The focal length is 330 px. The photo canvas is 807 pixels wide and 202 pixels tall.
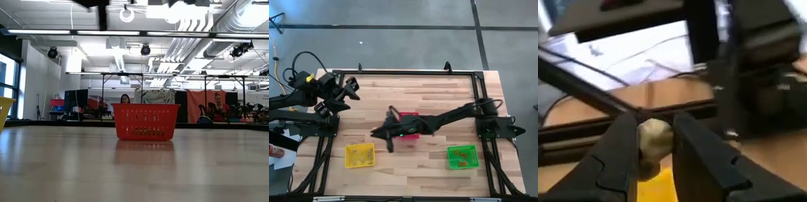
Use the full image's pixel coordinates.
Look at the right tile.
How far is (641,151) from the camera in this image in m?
0.097

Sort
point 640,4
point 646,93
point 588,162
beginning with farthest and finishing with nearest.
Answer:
point 640,4 → point 646,93 → point 588,162

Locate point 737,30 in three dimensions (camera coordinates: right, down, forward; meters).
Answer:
(0.073, -0.080, 0.376)

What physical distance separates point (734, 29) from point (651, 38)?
2.395 meters

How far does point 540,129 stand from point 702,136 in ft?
1.601

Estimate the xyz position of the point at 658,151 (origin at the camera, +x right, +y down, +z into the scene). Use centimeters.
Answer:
(-0.5, 1.5, 9.9)

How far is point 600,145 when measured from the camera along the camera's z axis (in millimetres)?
80

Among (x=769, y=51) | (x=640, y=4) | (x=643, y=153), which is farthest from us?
(x=640, y=4)

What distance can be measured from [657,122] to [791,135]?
0.370 m

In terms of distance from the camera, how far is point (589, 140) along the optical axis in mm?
487

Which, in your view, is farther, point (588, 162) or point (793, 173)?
point (793, 173)

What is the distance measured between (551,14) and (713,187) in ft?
11.766

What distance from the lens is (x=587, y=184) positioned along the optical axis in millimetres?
61

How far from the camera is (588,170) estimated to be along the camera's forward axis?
67mm

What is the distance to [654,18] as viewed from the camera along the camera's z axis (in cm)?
79.3

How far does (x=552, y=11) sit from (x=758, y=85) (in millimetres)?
3298

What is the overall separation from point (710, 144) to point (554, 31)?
0.804m

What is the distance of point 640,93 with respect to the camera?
589 millimetres

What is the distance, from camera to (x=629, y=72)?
232.5 centimetres

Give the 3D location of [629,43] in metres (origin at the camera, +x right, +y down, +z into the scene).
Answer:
(-0.375, -0.487, 2.743)

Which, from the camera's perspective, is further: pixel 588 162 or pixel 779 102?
pixel 779 102

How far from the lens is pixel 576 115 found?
55.0 centimetres

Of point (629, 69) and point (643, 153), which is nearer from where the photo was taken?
point (643, 153)
